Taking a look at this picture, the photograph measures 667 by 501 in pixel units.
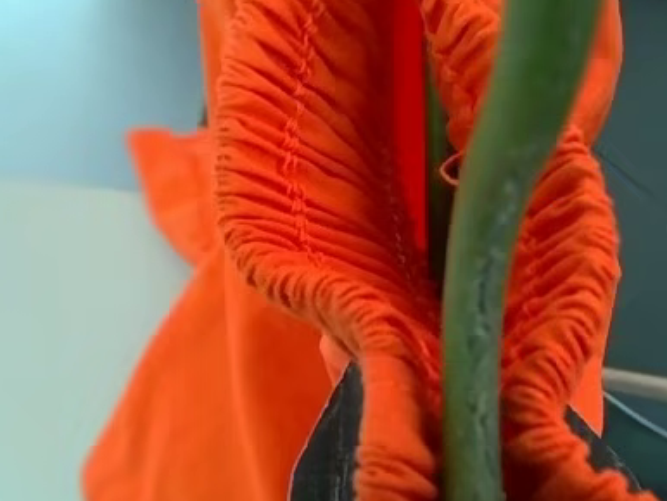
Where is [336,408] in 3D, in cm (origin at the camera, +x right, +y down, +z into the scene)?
(0.0, 1.8, 7.8)

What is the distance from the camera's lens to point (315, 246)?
10.0cm

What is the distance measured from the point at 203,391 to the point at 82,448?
0.309 ft

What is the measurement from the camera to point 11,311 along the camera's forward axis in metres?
0.375

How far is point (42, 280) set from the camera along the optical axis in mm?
372

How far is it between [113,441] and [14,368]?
101mm

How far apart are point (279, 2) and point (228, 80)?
0.015 metres

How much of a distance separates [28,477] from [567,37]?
0.334 meters

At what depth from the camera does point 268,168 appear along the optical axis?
0.343 ft

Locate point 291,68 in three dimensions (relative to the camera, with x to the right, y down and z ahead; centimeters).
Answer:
(-0.6, -2.9, 11.1)

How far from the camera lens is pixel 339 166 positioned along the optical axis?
0.354ft

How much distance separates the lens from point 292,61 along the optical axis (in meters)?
0.110

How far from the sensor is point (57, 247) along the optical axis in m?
0.375

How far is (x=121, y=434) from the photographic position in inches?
11.35

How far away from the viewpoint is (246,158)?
0.343 feet

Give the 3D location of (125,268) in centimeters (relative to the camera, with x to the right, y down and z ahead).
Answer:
(-10.3, 1.0, 34.8)
